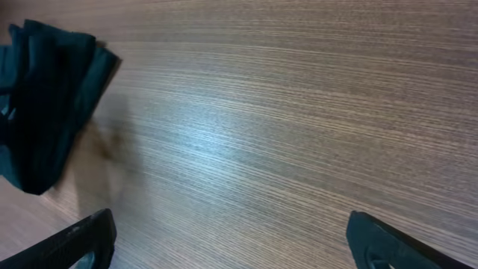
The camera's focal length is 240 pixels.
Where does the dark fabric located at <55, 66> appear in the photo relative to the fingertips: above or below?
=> above
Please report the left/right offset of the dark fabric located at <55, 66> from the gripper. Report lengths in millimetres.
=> left by 291 mm
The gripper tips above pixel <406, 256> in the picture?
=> yes
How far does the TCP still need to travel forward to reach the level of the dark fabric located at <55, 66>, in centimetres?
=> 31.8 cm
